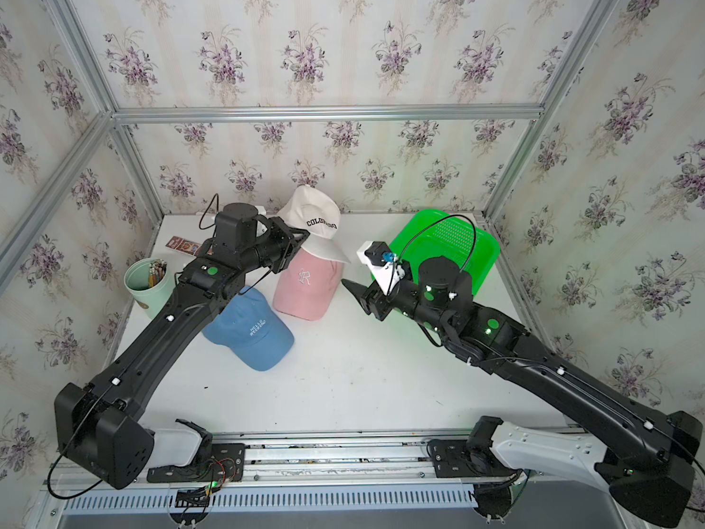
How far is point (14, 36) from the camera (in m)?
0.666
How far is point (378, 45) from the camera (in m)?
0.868
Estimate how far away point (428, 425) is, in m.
0.797
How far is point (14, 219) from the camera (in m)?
0.671
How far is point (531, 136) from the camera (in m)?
1.020
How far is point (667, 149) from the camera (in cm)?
68.7
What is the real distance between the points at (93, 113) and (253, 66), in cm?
43.5
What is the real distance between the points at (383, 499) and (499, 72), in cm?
105.0
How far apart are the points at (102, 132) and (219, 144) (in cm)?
30.8
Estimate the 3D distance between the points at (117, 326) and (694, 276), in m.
1.330
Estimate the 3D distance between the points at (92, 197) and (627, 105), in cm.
128.8
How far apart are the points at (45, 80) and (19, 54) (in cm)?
6.9
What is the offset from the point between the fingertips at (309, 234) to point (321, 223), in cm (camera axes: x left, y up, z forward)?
-2.7, 2.5, 4.5
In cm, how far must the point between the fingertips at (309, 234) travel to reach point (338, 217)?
12.4
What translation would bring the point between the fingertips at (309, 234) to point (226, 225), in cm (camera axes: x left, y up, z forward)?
12.5, 0.6, -19.6
